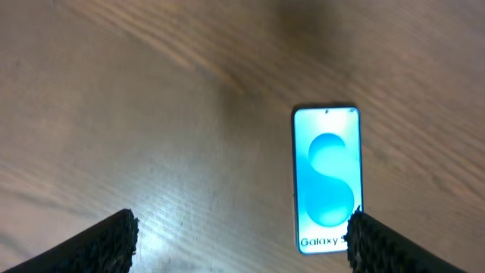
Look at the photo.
Edge to edge, how wide is the phone?
A: 7.5 centimetres
B: 3.4 centimetres
A

Estimate the distance from the camera to the phone.
A: 15.0 centimetres
B: 80.6 centimetres
C: 26.3 centimetres
D: 46.0 centimetres
C

What is the real-world size of the phone at its longest?
A: 8.3 centimetres
B: 15.8 centimetres
B

